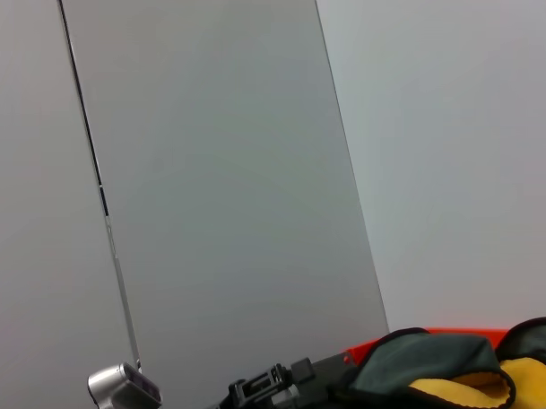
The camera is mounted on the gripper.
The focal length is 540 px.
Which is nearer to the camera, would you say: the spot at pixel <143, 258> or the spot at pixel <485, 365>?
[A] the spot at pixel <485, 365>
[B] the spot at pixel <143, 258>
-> A
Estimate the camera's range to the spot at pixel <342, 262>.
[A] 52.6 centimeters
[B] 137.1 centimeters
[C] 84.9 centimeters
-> C
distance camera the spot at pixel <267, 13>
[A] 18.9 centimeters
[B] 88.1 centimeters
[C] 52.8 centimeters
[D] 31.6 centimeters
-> B
